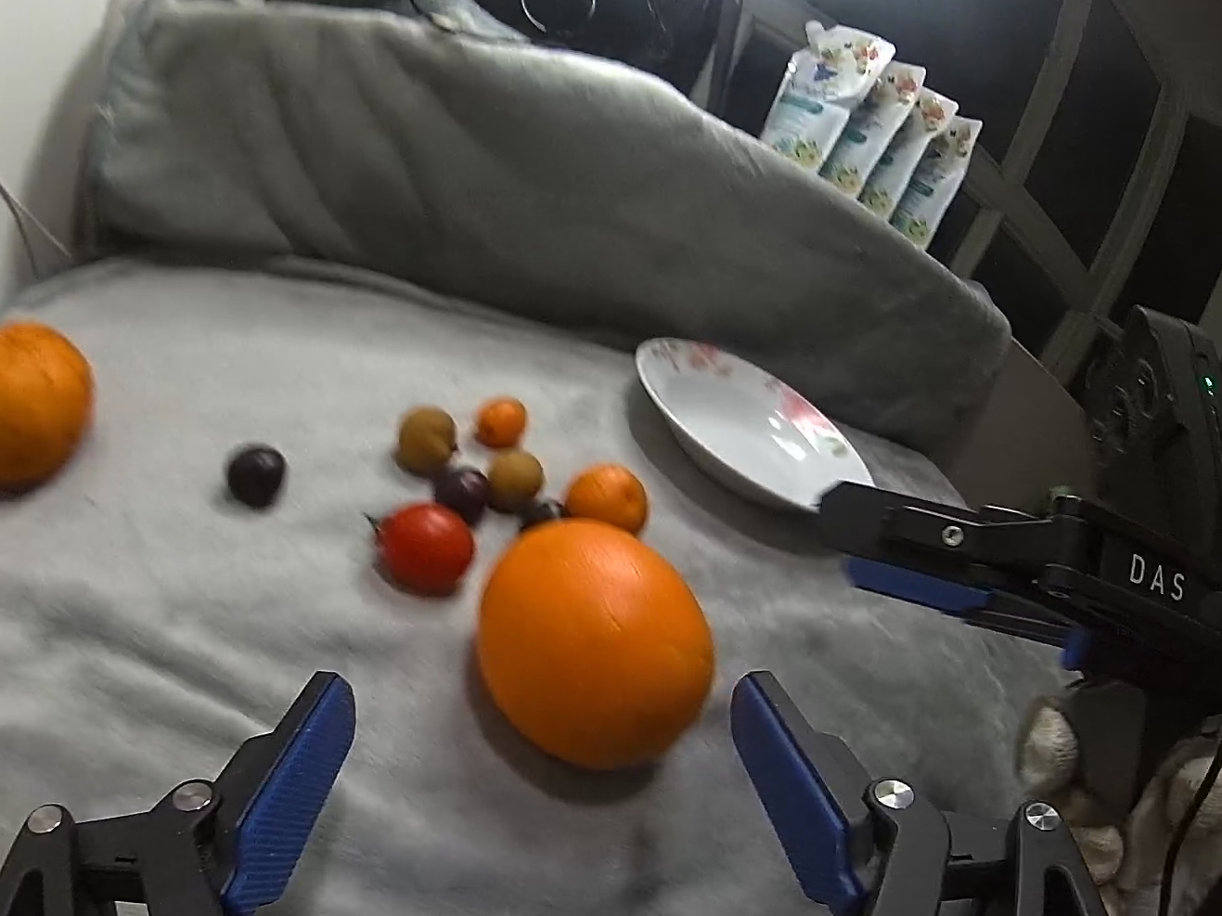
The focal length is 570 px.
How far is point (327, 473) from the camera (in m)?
0.22
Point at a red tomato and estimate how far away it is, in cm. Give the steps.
Pixel: (428, 547)
Edge pixels: (379, 548), (474, 548)
Span in pixels = 474 − 379 = 95 px
Physical span ≈ 3.3 cm
Depth = focal length × physical span / span in pixels = 570 × 3.3 / 95 = 19.8 cm
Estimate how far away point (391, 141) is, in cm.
28.5
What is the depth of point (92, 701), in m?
0.12
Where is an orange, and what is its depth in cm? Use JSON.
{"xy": [593, 638], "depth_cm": 14.0}
